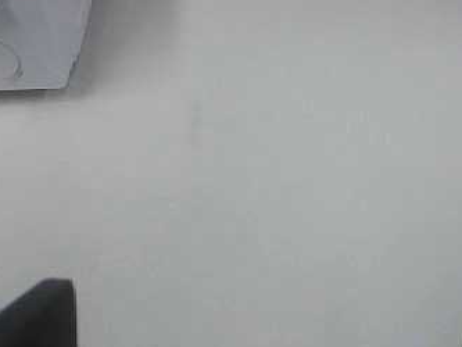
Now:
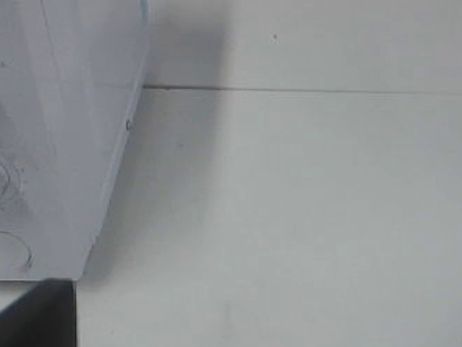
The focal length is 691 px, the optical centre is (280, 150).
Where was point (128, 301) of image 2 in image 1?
[109, 107]
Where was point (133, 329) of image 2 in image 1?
[116, 126]
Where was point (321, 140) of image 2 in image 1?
out of view
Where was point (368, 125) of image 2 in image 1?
out of view
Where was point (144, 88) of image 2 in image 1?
out of view
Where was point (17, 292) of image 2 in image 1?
[11, 104]
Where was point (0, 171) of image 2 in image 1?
out of view
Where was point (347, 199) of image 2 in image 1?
[299, 22]
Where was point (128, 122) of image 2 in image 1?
out of view
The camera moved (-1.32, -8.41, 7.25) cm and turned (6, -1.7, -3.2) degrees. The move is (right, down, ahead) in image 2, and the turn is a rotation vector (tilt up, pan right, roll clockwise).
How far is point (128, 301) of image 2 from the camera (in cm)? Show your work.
Same point in image 1: (109, 107)
Lens distortion: small
With the camera's turn undone = (109, 107) rotated by (-6, 1.7, 3.2) degrees = (132, 171)
Disparity in y = 171 - 301 = -130 px
Pixels from centre = 171 - 150 = 21 px
Depth = (focal length * move down - pixels from centre * move ahead) / disparity = (691 * (-8.41) - 21 * 7.25) / (-130) = (-5811.31 - 152.25) / (-130) = -5963.56 / (-130) = 45.9 cm
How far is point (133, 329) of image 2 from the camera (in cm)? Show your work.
Same point in image 1: (116, 126)
Lens distortion: small
With the camera's turn undone = (116, 126) rotated by (-6, 1.7, 3.2) degrees = (137, 190)
Disparity in y = 190 - 329 = -139 px
Pixels from centre = 190 - 150 = 40 px
Depth = (focal length * move down - pixels from centre * move ahead) / disparity = (691 * (-8.41) - 40 * 7.25) / (-139) = (-5811.31 - 290) / (-139) = -6101.31 / (-139) = 43.9 cm
